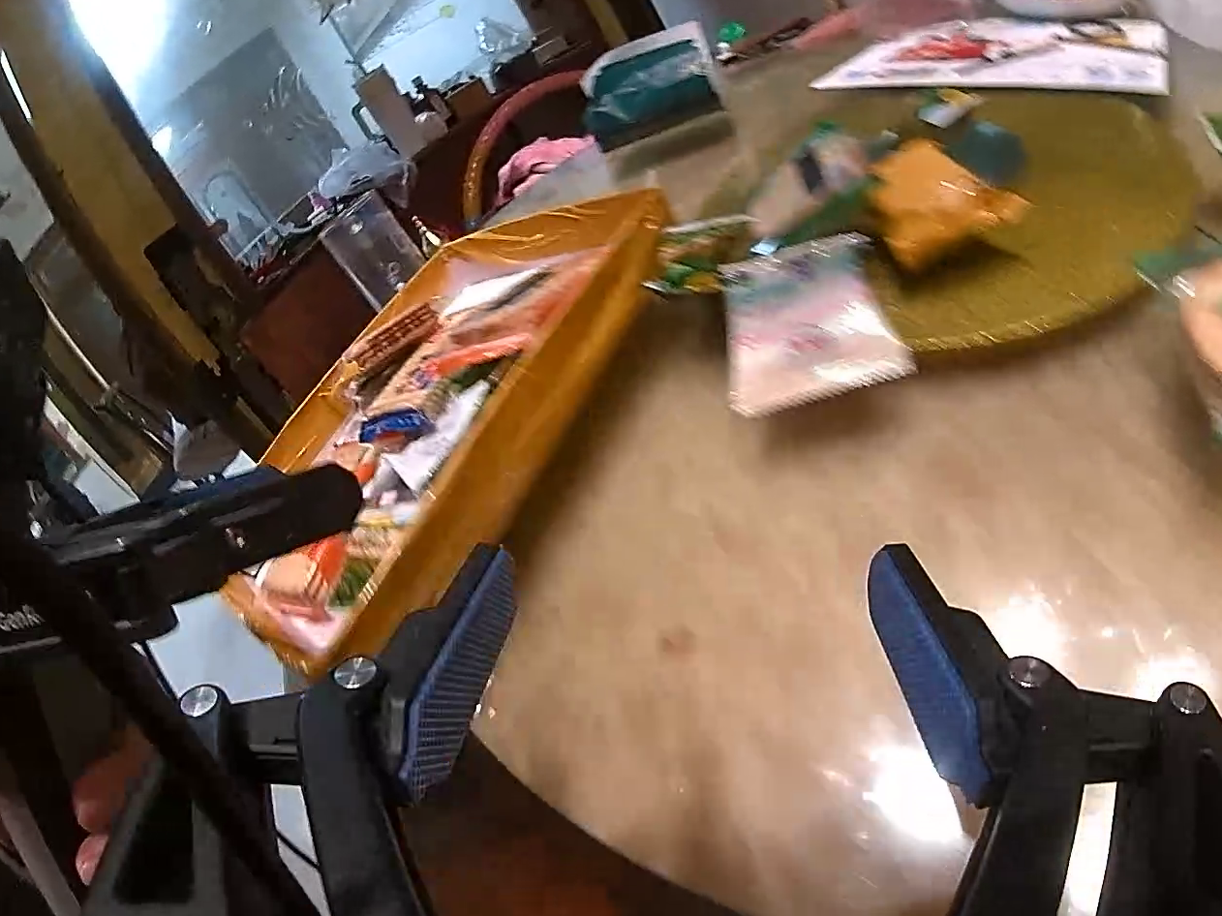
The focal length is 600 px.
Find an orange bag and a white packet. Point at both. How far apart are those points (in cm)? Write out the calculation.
Orange bag: pixel (942, 204), depth: about 24.2 cm
White packet: pixel (807, 330), depth: about 22.8 cm
Difference across the image: about 9.1 cm
Depth difference = 24.2 - 22.8 = 1.4 cm
Straight-line distance = sqrt(difference across the image^2 + depth difference^2) = sqrt(9.1^2 + 1.4^2) = 9.2 cm
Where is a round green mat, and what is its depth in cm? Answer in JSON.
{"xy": [1087, 224], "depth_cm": 23.7}
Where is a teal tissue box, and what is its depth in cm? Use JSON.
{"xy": [652, 78], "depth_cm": 53.3}
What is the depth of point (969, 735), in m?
0.066
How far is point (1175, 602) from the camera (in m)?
0.132
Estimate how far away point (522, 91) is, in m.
1.369
